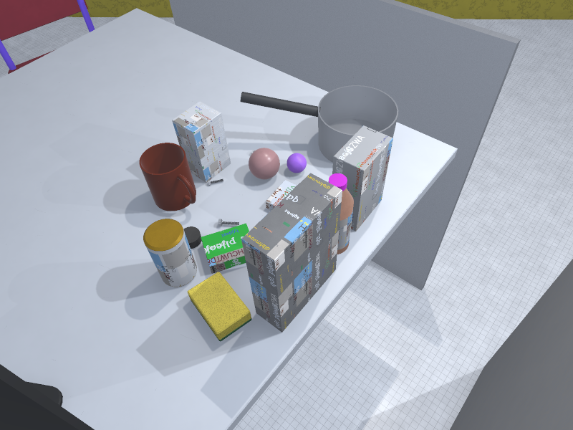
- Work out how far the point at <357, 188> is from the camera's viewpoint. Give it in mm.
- 785 millimetres
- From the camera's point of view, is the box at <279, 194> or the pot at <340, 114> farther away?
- the pot
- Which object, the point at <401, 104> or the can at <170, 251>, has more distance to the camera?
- the point at <401, 104>
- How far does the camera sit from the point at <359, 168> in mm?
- 747 millimetres
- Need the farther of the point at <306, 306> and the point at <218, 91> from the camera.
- the point at <218, 91>
